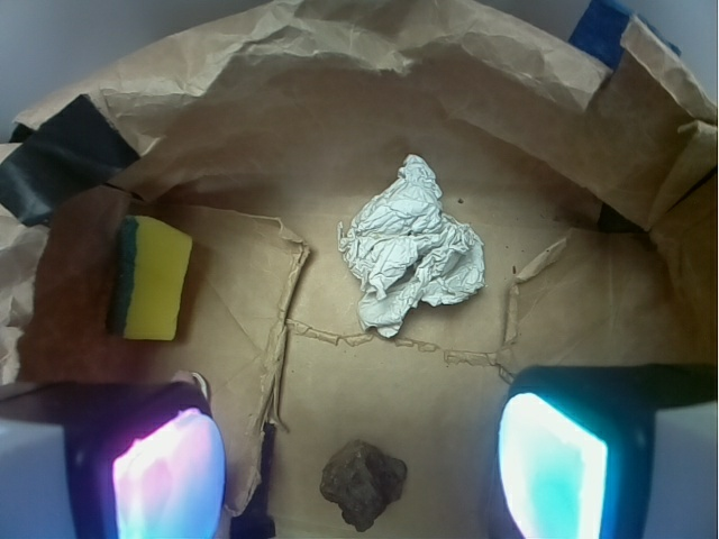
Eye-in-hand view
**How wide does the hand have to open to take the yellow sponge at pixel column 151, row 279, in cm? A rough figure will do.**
I'd put it at 3 cm.

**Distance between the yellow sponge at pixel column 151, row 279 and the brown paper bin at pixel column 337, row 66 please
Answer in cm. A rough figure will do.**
Best guess: 12 cm.

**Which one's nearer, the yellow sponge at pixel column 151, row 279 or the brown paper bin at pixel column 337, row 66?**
The brown paper bin is closer to the camera.

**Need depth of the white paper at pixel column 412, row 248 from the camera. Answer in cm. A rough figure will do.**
About 15 cm.

